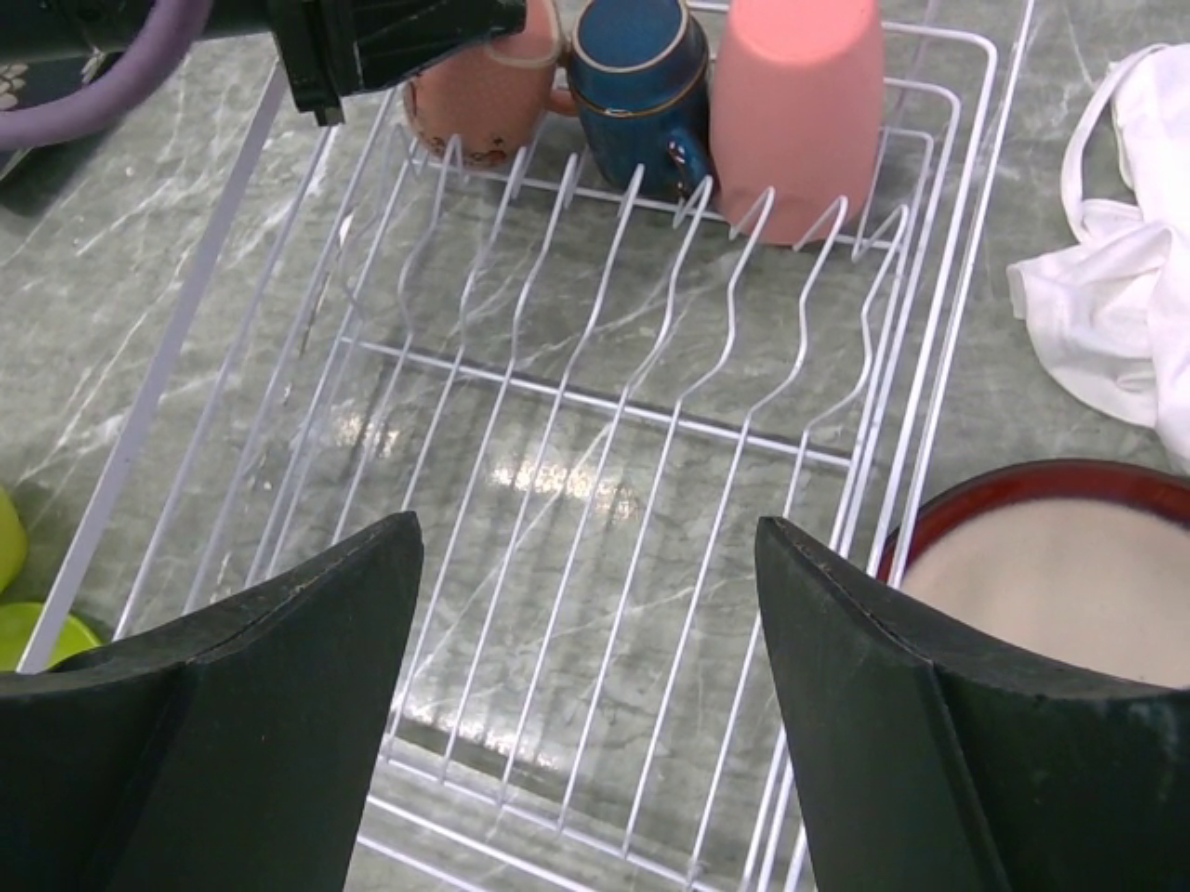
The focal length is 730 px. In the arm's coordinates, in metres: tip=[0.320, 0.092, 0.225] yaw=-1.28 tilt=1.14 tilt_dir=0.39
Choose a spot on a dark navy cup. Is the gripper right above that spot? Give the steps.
Dark navy cup: pixel (638, 69)
Where the gripper would land: (698, 591)
Gap right in the picture ≈ -0.006 m
Gap up in the picture ≈ 0.207 m
Picture right, in the arm's axes = (cos(yaw), sin(yaw)) = (cos(-1.28), sin(-1.28)) = (0.287, -0.958)
Picture up, in the arm's axes = (-sin(yaw), cos(yaw)) = (0.958, 0.287)
Move = gap right × picture right + gap up × picture up = -0.006 × (0.287, -0.958) + 0.207 × (0.958, 0.287) = (0.197, 0.065) m
New position = tip + move = (0.320, 0.092) + (0.197, 0.065) = (0.517, 0.157) m
Length of the move = √(0.197² + 0.065²) = 0.207 m
Lined up (within 0.02 m)? 0.207 ≥ 0.02, so no
